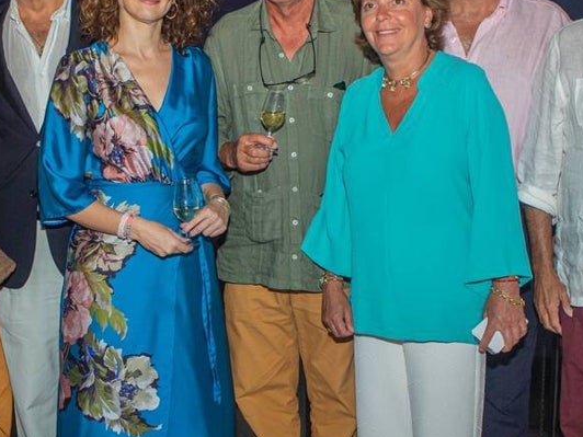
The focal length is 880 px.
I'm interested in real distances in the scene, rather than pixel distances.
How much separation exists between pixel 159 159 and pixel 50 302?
933 millimetres

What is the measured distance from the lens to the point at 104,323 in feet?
8.86

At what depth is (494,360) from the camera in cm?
325

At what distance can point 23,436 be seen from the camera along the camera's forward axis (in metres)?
3.39

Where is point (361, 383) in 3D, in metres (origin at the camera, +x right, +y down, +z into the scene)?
(0.22, 0.53, 2.87)

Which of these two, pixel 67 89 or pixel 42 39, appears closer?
pixel 67 89

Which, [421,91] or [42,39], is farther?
[42,39]

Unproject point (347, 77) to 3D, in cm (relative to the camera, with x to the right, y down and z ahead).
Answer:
(20, -51, 313)

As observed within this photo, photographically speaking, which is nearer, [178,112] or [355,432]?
[178,112]

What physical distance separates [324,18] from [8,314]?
1.61m

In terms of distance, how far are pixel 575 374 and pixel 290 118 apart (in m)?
1.29

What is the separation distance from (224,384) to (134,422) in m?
0.33

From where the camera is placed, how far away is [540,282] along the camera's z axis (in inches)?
121

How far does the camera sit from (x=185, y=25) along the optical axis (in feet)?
9.41

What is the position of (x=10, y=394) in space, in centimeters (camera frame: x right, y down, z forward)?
(-111, 69, 347)

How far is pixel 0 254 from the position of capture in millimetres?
3088

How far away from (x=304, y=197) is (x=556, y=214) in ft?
2.80

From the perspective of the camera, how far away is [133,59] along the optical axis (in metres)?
2.75

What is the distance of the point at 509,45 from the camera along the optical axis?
317 cm

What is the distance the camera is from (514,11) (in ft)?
10.5

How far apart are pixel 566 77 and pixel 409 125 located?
0.60 meters
